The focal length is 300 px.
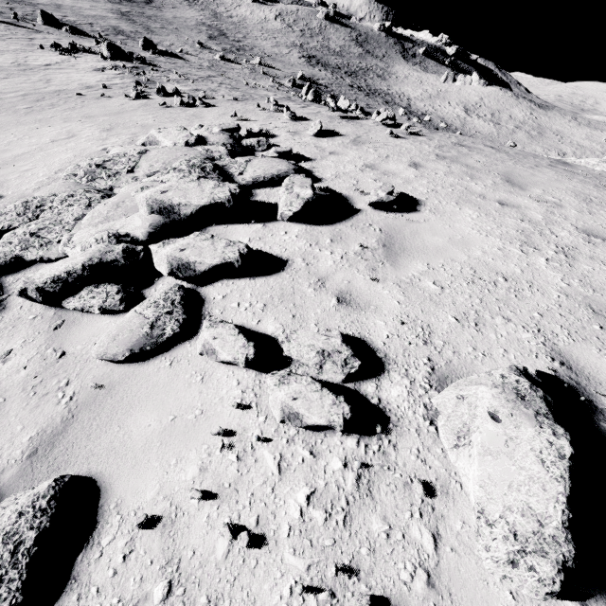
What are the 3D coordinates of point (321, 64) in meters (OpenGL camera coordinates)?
(3.88, 50.05, -63.69)

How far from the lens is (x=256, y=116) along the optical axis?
37.0 ft

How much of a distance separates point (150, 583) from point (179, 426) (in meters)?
0.92

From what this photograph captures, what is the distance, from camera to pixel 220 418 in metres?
2.43

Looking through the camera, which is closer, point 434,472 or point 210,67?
point 434,472

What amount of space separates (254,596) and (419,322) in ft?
8.06

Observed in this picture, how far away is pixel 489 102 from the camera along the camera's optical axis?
6250 cm

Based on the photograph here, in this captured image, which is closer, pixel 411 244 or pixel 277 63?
pixel 411 244

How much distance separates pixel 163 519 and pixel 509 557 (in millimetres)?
1978

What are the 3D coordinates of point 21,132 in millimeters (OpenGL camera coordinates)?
(-8810, 5345, -9477)

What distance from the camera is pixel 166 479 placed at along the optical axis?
2.13 metres

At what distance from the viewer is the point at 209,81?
23094mm

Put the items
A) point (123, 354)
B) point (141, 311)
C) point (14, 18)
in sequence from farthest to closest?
point (14, 18) > point (141, 311) > point (123, 354)

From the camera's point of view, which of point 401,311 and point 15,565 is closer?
point 15,565

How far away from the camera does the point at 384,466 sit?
2.10m

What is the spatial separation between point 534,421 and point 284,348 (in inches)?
72.3

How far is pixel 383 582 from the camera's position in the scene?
5.49ft

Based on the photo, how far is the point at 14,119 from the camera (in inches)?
409

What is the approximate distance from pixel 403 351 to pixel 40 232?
522 cm

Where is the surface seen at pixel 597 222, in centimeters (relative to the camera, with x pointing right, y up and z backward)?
(476, 131, -489)

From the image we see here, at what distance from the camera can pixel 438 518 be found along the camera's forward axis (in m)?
1.86

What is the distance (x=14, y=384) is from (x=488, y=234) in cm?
598

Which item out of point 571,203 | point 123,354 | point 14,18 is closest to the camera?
point 123,354
